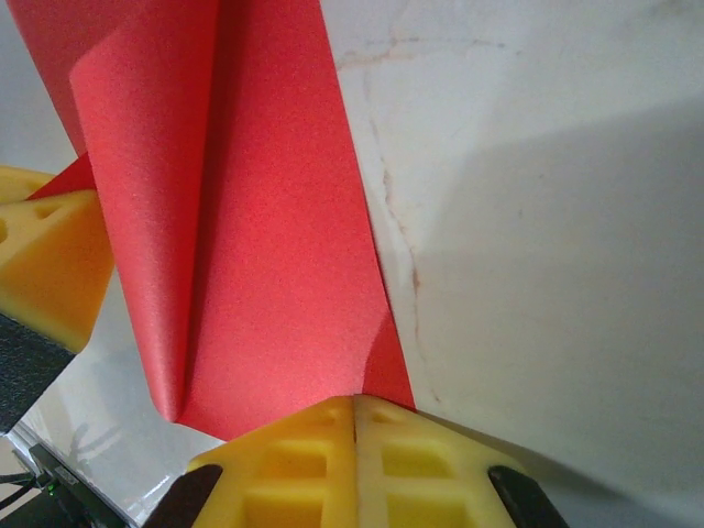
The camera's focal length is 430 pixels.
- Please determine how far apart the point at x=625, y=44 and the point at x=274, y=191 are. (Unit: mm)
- roughly 58 mm
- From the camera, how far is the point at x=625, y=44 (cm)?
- roughly 4.4 cm
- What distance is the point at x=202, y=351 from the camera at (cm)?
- roughly 12.3 cm
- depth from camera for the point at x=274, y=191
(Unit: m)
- roughly 0.082 m
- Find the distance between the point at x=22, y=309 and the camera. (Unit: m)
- roughly 0.097 m
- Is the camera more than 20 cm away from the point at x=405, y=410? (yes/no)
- no
